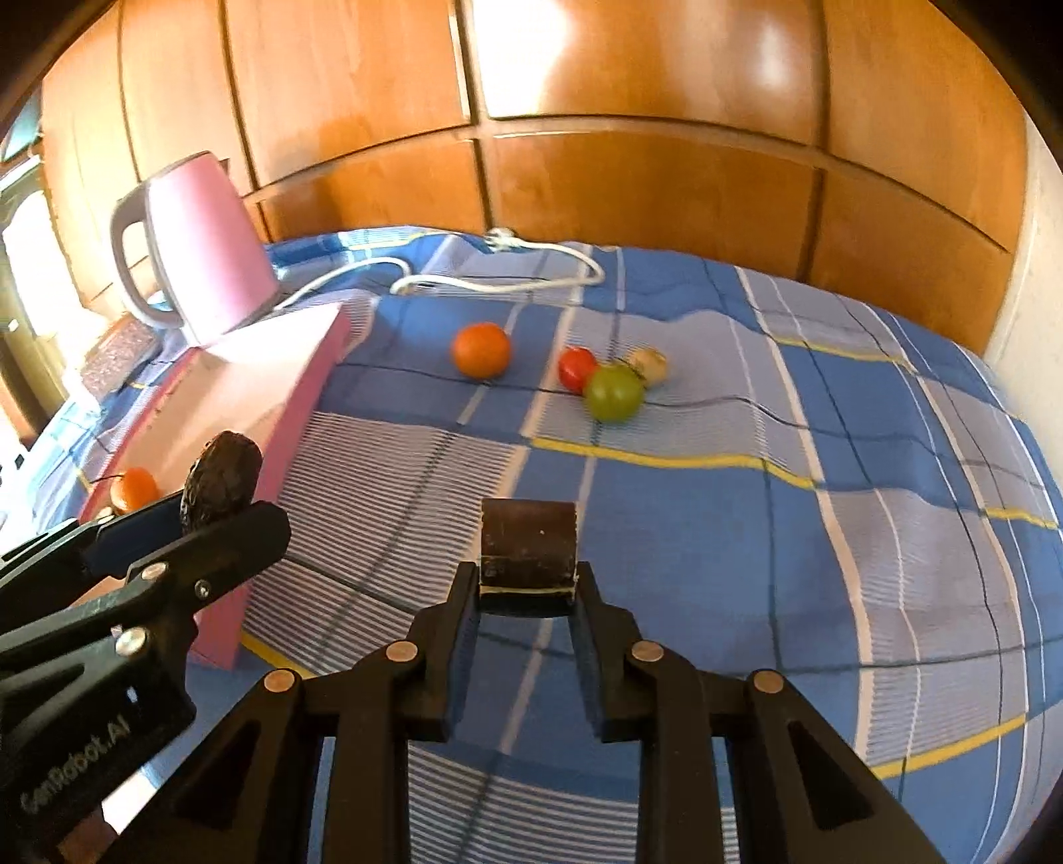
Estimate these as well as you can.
Is it wrong to say that the kettle sits left of the green fruit at (x=614, y=391) from the camera's point of view? Answer: no
Turn this photo 90° to the right: does the green fruit at (x=614, y=391) end up above or below the kettle? Answer: below
